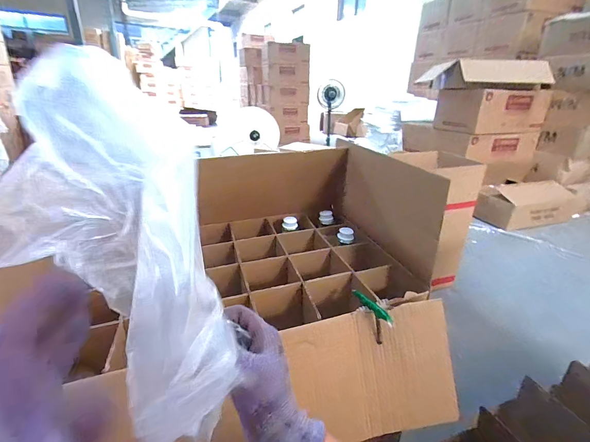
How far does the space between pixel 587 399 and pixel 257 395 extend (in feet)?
2.862

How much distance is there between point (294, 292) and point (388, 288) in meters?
0.220

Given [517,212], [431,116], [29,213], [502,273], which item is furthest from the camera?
[431,116]

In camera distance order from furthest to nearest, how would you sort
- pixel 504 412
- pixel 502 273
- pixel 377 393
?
1. pixel 502 273
2. pixel 504 412
3. pixel 377 393

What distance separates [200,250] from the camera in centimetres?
23.2

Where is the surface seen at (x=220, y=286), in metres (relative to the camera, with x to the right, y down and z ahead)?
(-0.163, 0.141, 0.658)

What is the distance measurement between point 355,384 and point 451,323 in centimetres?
123.0

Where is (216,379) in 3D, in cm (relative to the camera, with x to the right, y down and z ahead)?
(-5.2, 10.5, 20.0)

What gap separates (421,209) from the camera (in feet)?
1.872

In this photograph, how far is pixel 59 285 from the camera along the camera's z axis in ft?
0.674

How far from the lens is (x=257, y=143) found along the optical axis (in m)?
2.570

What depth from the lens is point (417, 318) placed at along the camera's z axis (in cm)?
54.4

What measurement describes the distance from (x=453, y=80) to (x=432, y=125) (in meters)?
0.367

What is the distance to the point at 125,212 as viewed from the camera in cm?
28.6

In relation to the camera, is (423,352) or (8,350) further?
(423,352)

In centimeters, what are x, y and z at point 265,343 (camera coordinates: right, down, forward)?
(-2.9, 12.1, 30.0)

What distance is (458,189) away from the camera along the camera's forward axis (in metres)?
1.355

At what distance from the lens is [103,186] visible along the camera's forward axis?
0.898 feet

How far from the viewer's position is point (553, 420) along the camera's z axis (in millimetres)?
611

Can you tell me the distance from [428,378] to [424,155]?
3.746ft

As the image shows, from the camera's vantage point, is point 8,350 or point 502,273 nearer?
point 8,350

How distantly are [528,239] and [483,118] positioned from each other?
832mm

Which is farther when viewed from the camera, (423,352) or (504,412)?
(504,412)
